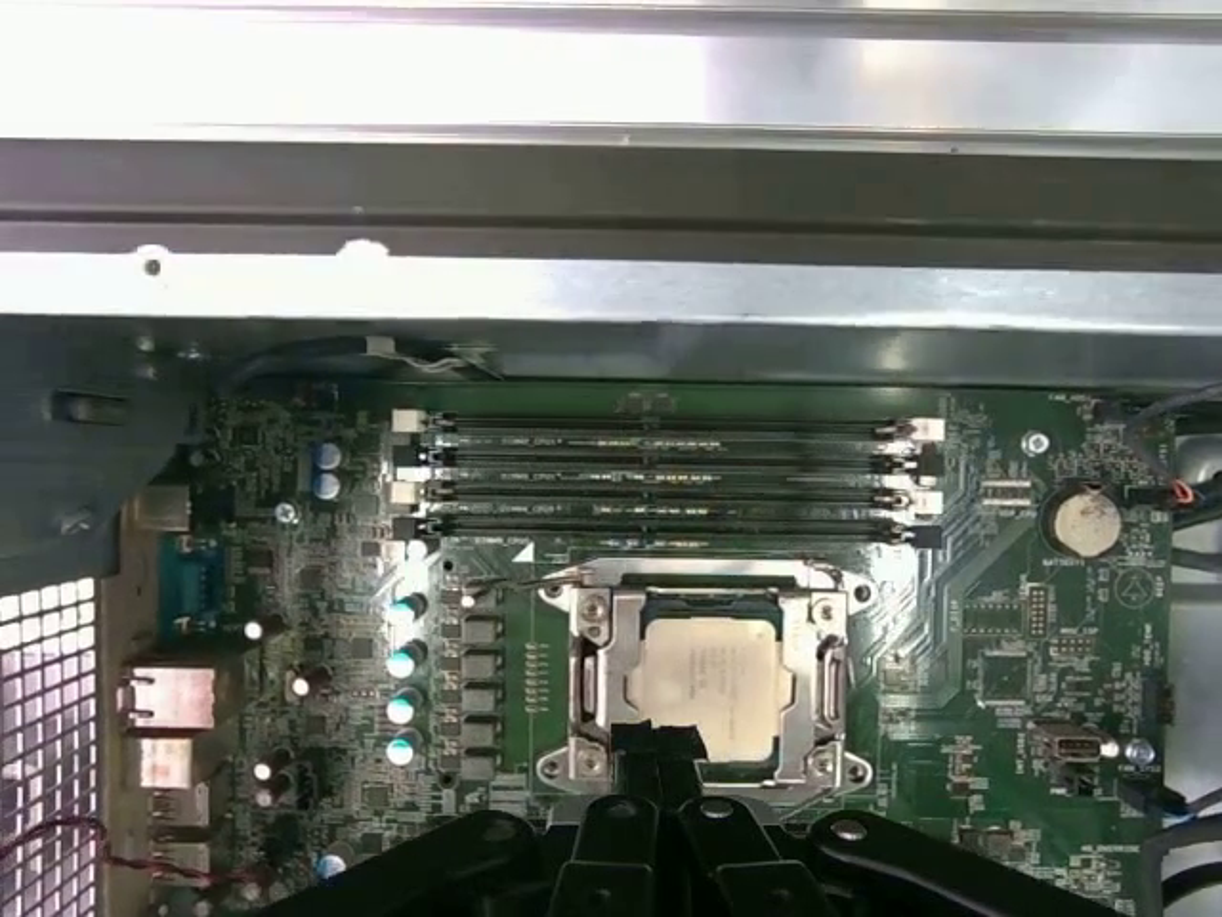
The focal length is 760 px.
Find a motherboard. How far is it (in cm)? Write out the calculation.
Pixel: (898, 600)
Edges: (155, 647), (1165, 645)
Size in pixels = √((1165 − 155)² + (647 − 645)²) = 1010 px
Real size ≈ 30.9 cm
Distance from the camera = focal length × real size ÷ size in pixels = 760 × 30.9 ÷ 1010 = 23.3 cm
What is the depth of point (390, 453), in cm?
23.5
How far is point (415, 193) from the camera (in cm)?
8.2
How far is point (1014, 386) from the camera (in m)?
0.233
